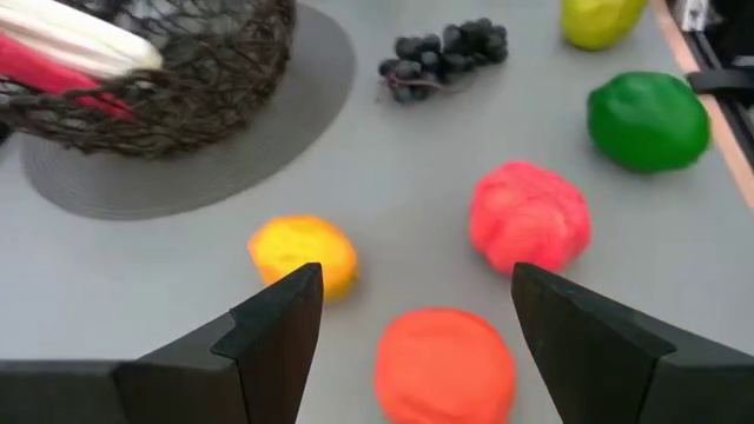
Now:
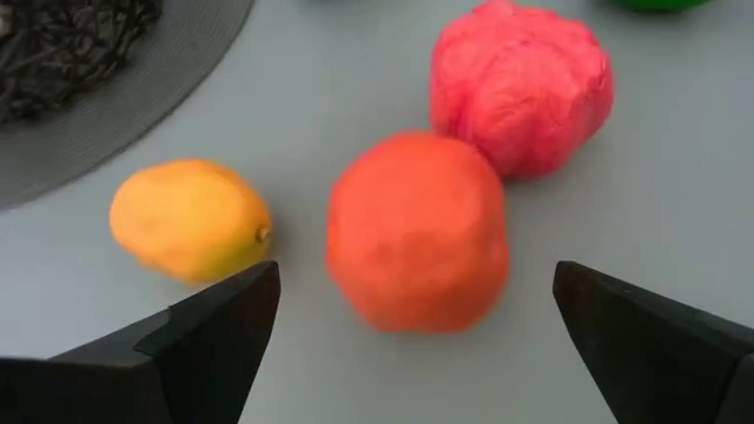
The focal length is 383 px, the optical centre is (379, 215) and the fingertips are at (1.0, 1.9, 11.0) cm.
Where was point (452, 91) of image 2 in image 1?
[490, 218]
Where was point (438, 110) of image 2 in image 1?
[479, 227]
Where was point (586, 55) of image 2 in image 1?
[575, 211]
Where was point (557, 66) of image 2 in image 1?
[557, 216]
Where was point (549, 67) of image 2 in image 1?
[552, 216]
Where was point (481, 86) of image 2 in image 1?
[509, 221]
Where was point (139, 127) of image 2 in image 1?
[253, 176]
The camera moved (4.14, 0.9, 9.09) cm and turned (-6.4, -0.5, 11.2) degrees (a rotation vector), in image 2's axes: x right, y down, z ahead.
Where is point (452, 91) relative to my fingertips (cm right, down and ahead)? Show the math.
Same point in image 1: (490, 218)
Lens distortion: small
Without the rotation = (490, 218) rotated by (6.4, 0.5, -11.2) degrees = (489, 153)
Parallax in y = 153 - 91 = 62 px
Pixels from centre = 153 - 215 = -62 px
Depth = (focal length * move down - pixels from centre * move ahead) / parallax = (383 * 0.9 - (-62) * 9.09) / 62 = (344.7 - (-563.58)) / 62 = 908.28 / 62 = 14.6 cm
Right of the camera = (x - centre x) * depth / focal length = (452 - 379) * 14.6 / 383 = 2.8 cm
Down from the camera = (y - centre y) * depth / focal length = (91 - 215) * 14.6 / 383 = -4.7 cm
Offset = (right, down, depth) - fingertips = (2.8, -4.7, 14.6) - (1.0, 1.9, 11.0) = (1.8, -6.6, 3.6) cm
Is that point where the fingertips would close? no
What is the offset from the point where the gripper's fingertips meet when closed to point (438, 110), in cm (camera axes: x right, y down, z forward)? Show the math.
Same point in image 1: (479, 227)
Lens distortion: small
Without the rotation = (479, 227) rotated by (6.4, 0.5, -11.2) degrees = (479, 164)
Parallax in y = 164 - 110 = 54 px
Pixels from centre = 164 - 215 = -51 px
Depth = (focal length * move down - pixels from centre * move ahead) / parallax = (383 * 0.9 - (-51) * 9.09) / 54 = (344.7 - (-463.59)) / 54 = 808.29 / 54 = 15.0 cm
Right of the camera = (x - centre x) * depth / focal length = (438 - 379) * 15.0 / 383 = 2.3 cm
Down from the camera = (y - centre y) * depth / focal length = (110 - 215) * 15.0 / 383 = -4.1 cm
Offset = (right, down, depth) - fingertips = (2.3, -4.1, 15.0) - (1.0, 1.9, 11.0) = (1.3, -6.0, 4.0) cm
Is that point where the fingertips would close? no
